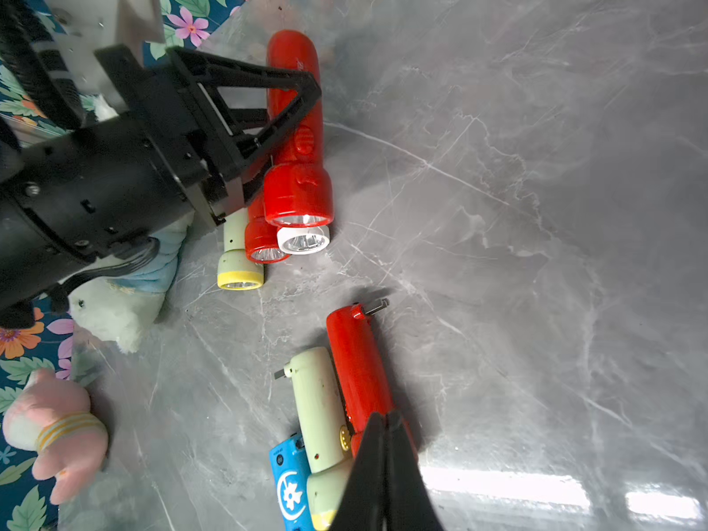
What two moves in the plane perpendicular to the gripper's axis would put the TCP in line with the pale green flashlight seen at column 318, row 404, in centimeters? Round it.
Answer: 5 centimeters to the left, 12 centimeters down.
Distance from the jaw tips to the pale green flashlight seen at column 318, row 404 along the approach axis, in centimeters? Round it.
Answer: 11 centimeters.
